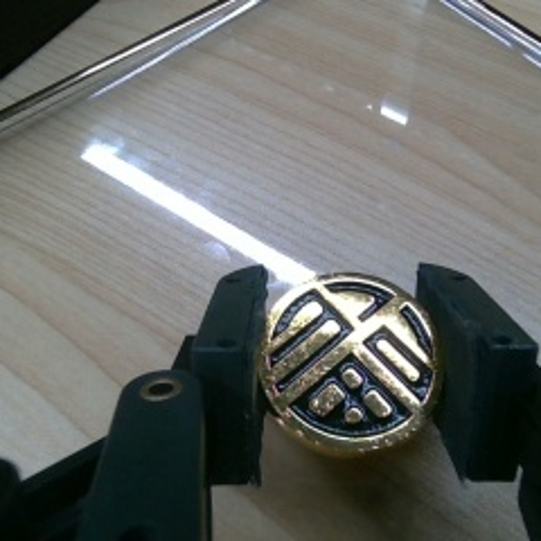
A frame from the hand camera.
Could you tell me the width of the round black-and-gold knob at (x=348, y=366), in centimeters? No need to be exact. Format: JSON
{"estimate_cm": 3}
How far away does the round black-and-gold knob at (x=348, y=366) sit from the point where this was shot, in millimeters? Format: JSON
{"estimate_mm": 78}
